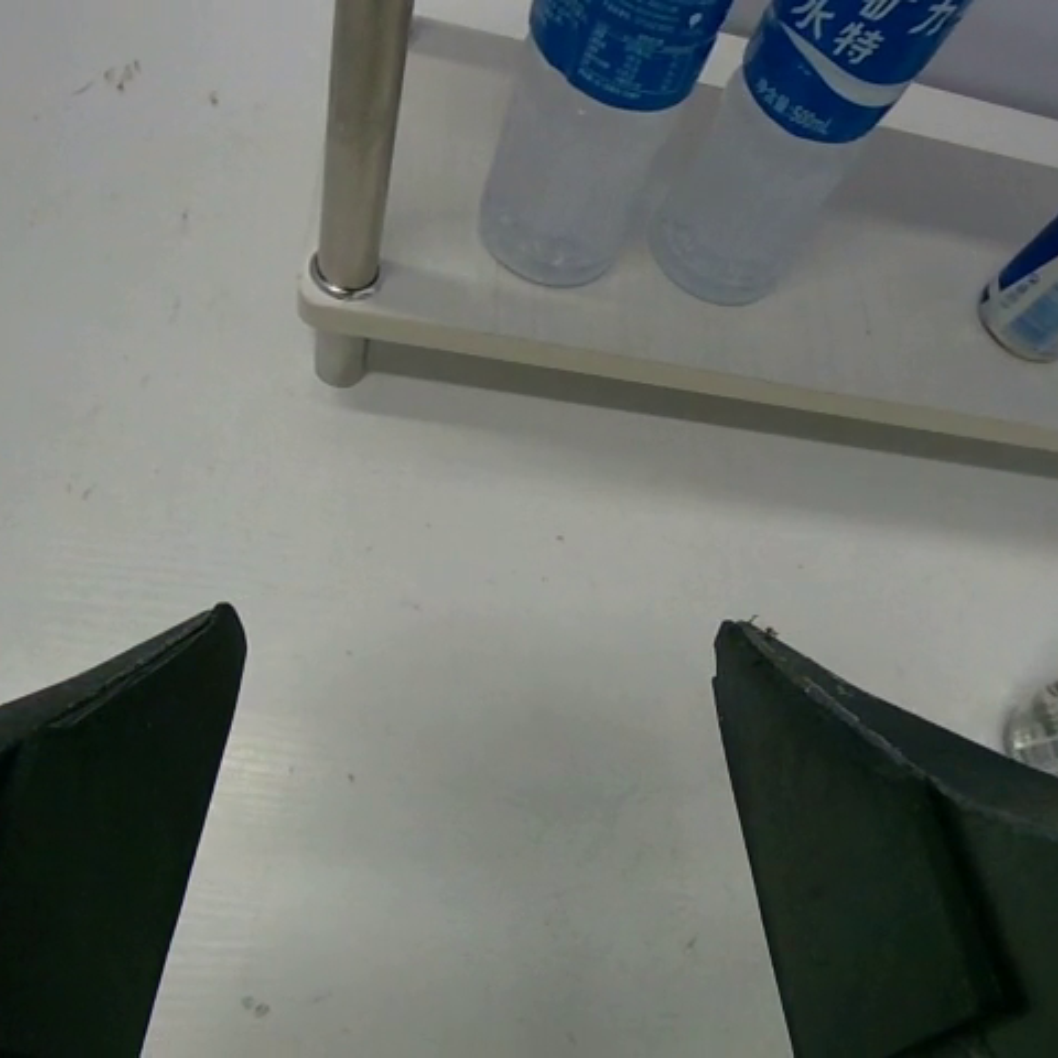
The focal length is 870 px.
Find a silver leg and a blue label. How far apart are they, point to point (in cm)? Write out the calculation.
Silver leg: pixel (364, 78), depth: about 27.0 cm
Blue label: pixel (629, 54), depth: about 28.2 cm
Gap across the image: about 8.6 cm
Depth gap = 28.2 - 27.0 = 1.2 cm
Distance = sqrt(gap across the image^2 + depth gap^2) = sqrt(8.6^2 + 1.2^2) = 8.7 cm
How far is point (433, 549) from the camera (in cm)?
38.7
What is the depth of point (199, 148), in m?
0.46
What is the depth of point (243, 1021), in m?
0.29
